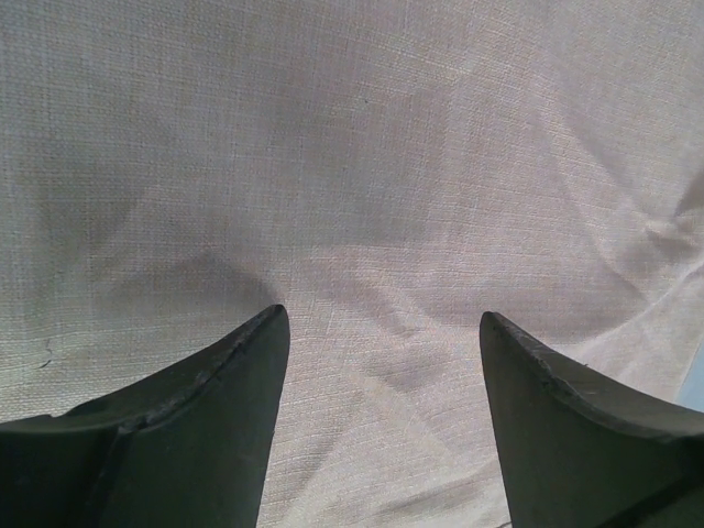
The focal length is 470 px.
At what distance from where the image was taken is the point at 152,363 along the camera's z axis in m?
0.14

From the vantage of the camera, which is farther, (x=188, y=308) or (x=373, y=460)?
(x=373, y=460)

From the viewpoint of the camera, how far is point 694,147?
228 millimetres

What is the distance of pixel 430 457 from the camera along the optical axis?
21.8 cm

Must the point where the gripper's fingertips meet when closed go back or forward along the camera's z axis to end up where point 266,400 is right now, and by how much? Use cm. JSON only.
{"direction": "back", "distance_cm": 2.0}

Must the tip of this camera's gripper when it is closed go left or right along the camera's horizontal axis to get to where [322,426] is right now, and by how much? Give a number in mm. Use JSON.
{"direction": "left", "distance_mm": 20}

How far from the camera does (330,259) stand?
0.520 ft

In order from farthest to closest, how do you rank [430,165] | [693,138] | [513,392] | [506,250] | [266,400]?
[693,138] → [506,250] → [430,165] → [266,400] → [513,392]

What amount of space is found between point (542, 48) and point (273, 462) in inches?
7.16

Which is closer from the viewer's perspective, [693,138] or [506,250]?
[506,250]

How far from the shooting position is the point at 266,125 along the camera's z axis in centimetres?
13.5

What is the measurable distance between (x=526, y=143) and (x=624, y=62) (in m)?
0.06

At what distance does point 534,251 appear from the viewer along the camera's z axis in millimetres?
201

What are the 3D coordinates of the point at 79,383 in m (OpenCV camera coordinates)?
(-0.076, 0.034, 0.138)

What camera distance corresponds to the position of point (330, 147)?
5.72 inches

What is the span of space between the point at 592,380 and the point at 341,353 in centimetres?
10.1

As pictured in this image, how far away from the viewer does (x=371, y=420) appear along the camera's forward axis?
0.19 m

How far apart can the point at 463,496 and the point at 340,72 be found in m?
0.21

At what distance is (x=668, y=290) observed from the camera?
0.26 meters

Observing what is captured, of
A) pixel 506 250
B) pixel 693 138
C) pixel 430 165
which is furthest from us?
pixel 693 138

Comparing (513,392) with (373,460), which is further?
(373,460)

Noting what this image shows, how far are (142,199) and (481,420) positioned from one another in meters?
0.18

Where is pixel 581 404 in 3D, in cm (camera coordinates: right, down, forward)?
(3.7, 2.3, 7.4)

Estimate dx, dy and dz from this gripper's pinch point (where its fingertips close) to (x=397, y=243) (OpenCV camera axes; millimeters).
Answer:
(7, -26, 19)

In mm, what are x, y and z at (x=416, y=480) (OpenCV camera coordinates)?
(30, 101, 219)

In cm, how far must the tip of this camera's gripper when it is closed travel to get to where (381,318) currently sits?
2.7
